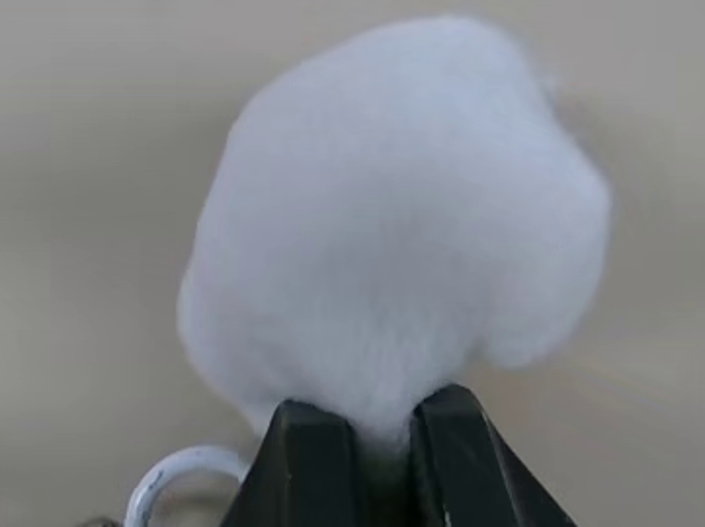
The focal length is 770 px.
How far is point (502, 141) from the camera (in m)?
0.082
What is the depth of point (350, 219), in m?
0.081
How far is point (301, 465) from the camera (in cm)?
7.0
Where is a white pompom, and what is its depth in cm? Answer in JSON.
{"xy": [403, 225], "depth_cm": 8.0}
